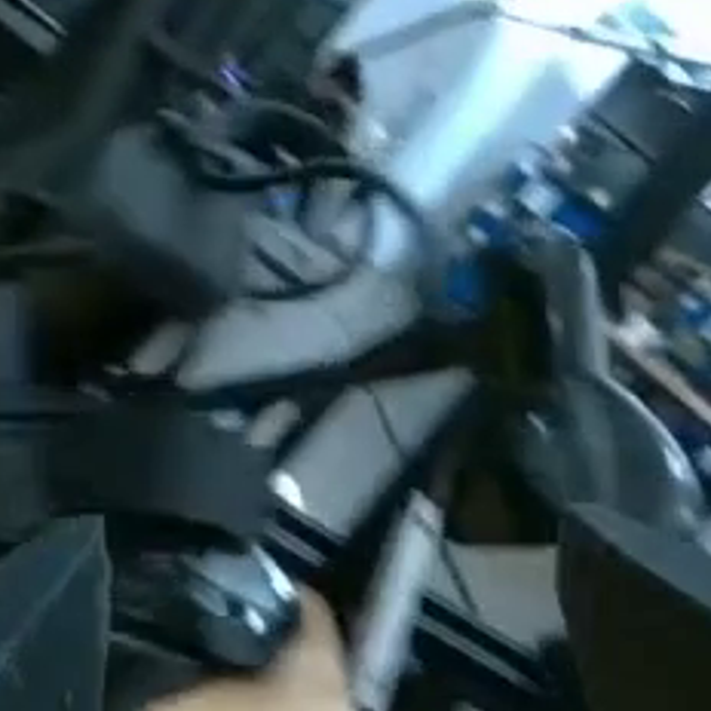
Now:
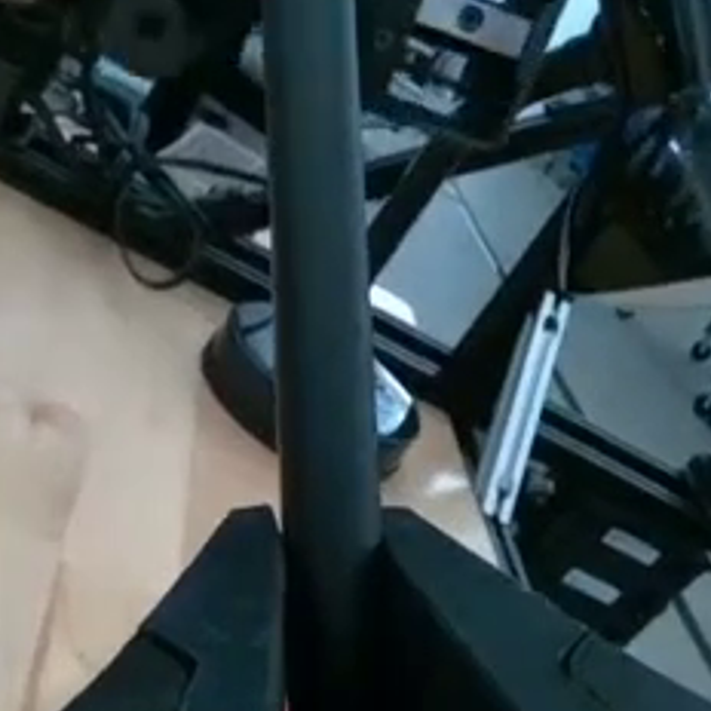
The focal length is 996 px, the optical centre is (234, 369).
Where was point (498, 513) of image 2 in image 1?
[369, 700]
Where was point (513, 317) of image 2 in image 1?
[389, 513]
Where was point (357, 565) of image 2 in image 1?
on the gripper
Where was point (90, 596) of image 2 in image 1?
out of view
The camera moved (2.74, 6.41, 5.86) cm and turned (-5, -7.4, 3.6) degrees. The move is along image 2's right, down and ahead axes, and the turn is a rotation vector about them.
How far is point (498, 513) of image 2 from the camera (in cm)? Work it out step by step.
Match in image 1: (369, 700)
Lens distortion: small
Without the rotation = (369, 700) rotated by (5, 7.4, -3.6) degrees = (516, 600)
Disparity in y = 600 - 513 = 87 px
Pixels from centre = 600 - 369 = 231 px
Depth = (focal length * move down - pixels from centre * move ahead) / disparity = (996 * 6.41 - 231 * 5.86) / 87 = (6384.36 - 1353.66) / 87 = 5030.7 / 87 = 57.8 cm
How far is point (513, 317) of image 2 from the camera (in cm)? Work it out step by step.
Match in image 1: (389, 513)
Lens distortion: small
Without the rotation = (389, 513) rotated by (5, 7.4, -3.6) degrees = (529, 414)
Disparity in y = 414 - 317 = 97 px
Pixels from centre = 414 - 369 = 45 px
Depth = (focal length * move down - pixels from centre * move ahead) / disparity = (996 * 6.41 - 45 * 5.86) / 97 = (6384.36 - 263.7) / 97 = 6120.66 / 97 = 63.1 cm
